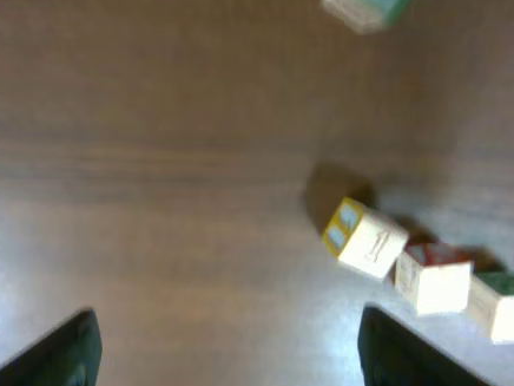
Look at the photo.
[request] Relative to where the hand is now, is the numeral block at pixel (x=507, y=307) left or right?
a. left
b. right
[reply] b. right
[request] Would lining up on the green-edged block at pixel (x=507, y=283) mean heading right?
a. No
b. Yes
[reply] b. Yes
[request] Approach-axis distance from fingertips to the numeral block at pixel (x=507, y=307), please.
a. 14 inches
b. 4 inches
c. 8 inches
[reply] b. 4 inches
[request] Given the gripper's current pointing direction, how far ahead of the fingertips is the green-edged block at pixel (x=507, y=283)?
a. 5 inches
b. 2 inches
[reply] a. 5 inches
